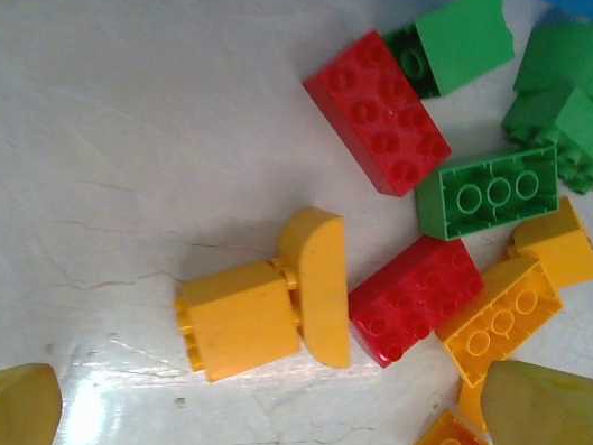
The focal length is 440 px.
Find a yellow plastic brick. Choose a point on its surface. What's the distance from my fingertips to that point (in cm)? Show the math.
Where the fingertips would meet: pixel (269, 386), depth: about 9.3 cm
Yellow plastic brick: pixel (517, 302), depth: about 21.1 cm
Ahead = object depth - fingertip depth = 21.1 - 9.3 = 11.8 cm
Right of the fingertips: about 12.1 cm
Down from the fingertips: about 0.4 cm
Distance = sqrt(ahead^2 + right^2 + down^2) = sqrt(11.8^2 + 12.1^2 + 0.4^2) = 16.9 cm
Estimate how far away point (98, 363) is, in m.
0.185
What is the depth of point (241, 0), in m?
0.178
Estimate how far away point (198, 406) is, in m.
0.200
